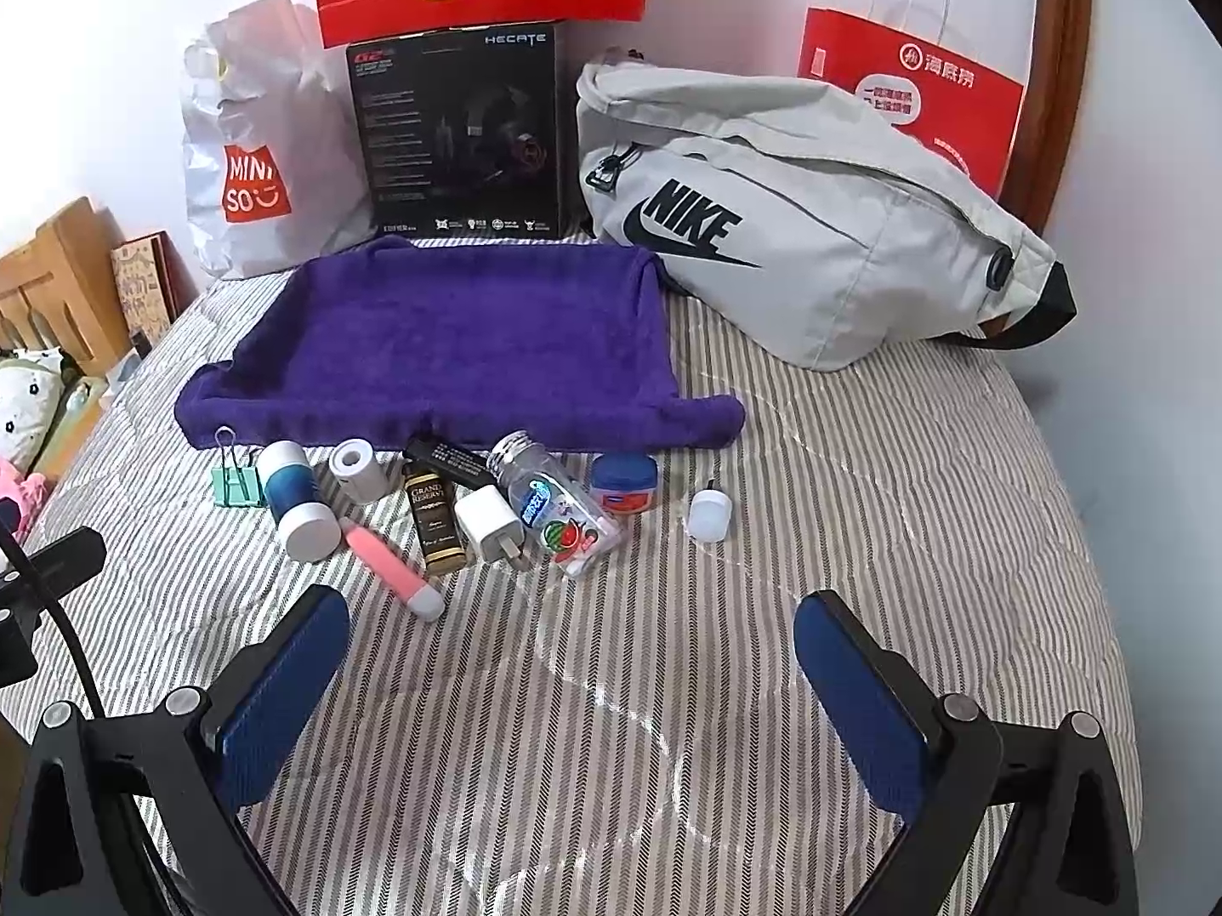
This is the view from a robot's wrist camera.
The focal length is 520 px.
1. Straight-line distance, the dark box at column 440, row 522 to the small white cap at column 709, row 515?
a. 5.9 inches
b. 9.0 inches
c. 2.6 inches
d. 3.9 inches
a
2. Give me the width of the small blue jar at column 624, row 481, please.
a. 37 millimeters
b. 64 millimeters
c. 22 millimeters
a
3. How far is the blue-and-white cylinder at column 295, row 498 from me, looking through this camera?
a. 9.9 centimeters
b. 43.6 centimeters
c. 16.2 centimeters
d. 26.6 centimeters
d
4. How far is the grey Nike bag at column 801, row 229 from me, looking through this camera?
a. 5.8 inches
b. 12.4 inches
b
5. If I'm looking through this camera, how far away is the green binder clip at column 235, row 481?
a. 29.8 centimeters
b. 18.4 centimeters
a
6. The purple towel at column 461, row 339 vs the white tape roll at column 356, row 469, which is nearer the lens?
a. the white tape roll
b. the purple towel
a
